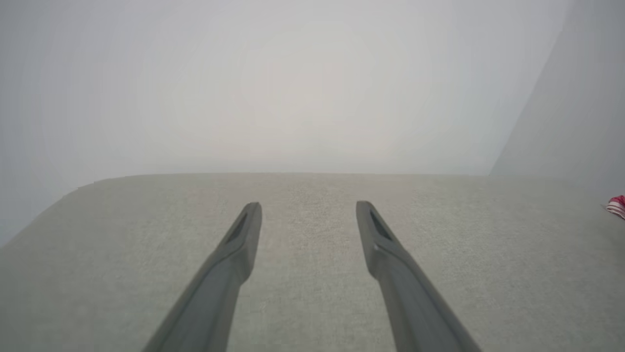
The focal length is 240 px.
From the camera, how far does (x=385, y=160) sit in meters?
0.658

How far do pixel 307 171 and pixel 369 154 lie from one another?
0.173 metres

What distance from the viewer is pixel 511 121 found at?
0.662 metres

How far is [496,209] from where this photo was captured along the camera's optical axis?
0.367 m

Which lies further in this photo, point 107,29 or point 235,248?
point 107,29

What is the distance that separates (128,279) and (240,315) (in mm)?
125

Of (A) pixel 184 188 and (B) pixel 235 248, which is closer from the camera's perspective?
(B) pixel 235 248

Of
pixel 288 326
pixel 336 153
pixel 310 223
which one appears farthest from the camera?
pixel 336 153

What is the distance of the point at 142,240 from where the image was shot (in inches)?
11.08

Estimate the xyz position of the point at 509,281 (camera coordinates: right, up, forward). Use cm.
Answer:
(21.5, -12.0, 25.1)

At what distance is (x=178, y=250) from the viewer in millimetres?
269

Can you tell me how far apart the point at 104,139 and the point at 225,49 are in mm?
344

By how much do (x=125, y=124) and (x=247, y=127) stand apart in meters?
0.264

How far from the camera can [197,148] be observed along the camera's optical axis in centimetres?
56.7

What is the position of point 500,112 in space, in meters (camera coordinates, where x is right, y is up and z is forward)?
(0.517, 0.161, 0.639)

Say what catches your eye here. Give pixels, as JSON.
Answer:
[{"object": "small red-and-white scrap", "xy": [618, 205]}]

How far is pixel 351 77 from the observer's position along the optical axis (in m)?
0.538

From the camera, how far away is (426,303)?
0.061 meters
